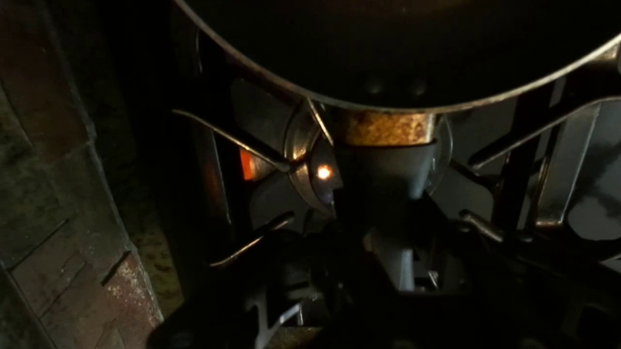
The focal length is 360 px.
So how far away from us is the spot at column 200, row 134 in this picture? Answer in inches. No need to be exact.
8in
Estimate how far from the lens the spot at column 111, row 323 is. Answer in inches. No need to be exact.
11in
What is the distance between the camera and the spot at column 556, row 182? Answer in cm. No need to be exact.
22cm
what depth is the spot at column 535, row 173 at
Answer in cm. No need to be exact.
24cm
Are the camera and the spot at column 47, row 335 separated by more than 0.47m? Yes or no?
no
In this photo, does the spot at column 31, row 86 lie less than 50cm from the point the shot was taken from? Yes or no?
yes
